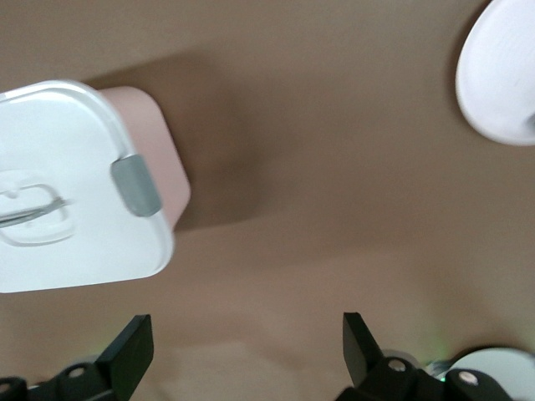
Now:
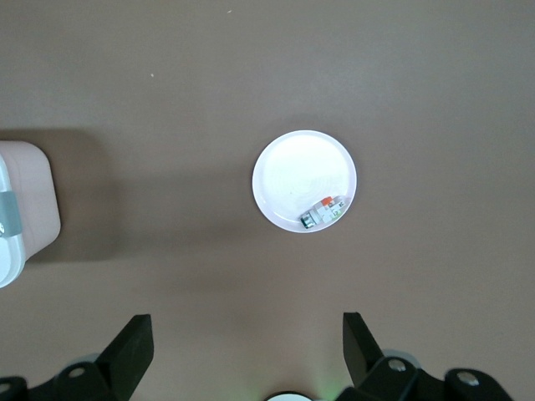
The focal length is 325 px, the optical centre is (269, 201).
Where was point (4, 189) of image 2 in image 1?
[130, 153]
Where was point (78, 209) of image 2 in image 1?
[204, 161]
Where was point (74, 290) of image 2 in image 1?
[218, 255]
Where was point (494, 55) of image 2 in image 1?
out of view
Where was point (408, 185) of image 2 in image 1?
out of view
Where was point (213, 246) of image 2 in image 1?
[388, 183]
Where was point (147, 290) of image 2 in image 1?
[303, 247]
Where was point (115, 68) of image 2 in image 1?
out of view
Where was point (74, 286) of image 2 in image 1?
[217, 252]
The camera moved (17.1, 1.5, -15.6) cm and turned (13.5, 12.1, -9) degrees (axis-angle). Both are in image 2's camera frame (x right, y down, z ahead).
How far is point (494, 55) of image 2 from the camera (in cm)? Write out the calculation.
In image 1: out of view, so can't triangulate
Depth by eye ≈ 53.8 cm
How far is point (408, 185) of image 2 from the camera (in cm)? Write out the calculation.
In image 1: out of view, so can't triangulate
Depth by eye ≈ 59.1 cm
